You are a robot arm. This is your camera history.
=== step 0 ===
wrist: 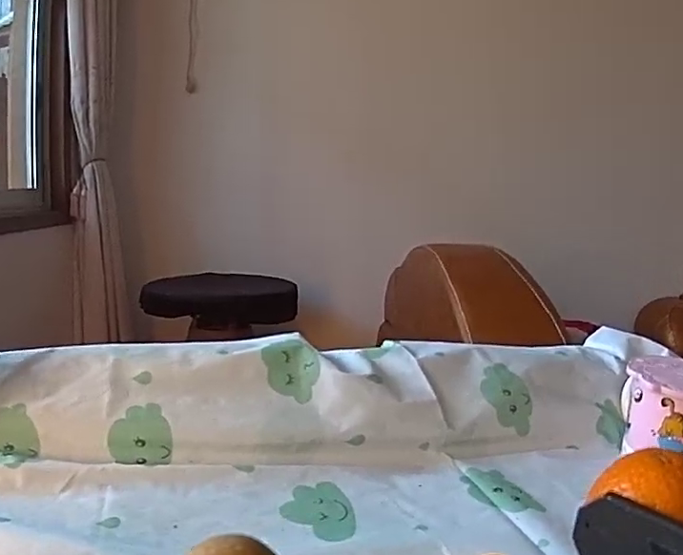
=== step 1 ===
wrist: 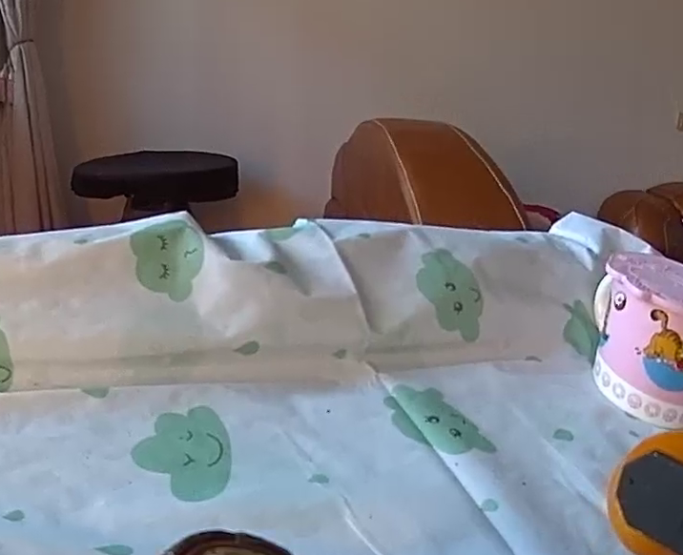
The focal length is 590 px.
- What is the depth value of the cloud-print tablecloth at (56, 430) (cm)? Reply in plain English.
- The distance between the lens and the cloud-print tablecloth at (56, 430) is 24.0 centimeters.
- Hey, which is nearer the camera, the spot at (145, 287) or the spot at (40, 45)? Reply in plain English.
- From the camera's viewpoint, the closer of the spot at (145, 287) and the spot at (40, 45) is the spot at (145, 287).
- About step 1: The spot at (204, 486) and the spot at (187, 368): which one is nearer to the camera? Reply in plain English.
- Looking at the spot at (204, 486) and the spot at (187, 368), what sits nearer the lens is the spot at (204, 486).
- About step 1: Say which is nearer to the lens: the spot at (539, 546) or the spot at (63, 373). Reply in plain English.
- Comparing the spot at (539, 546) with the spot at (63, 373), the nearer to the camera is the spot at (539, 546).
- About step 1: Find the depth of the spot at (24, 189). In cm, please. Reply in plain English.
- From the lens, the spot at (24, 189) is about 200.1 centimeters away.
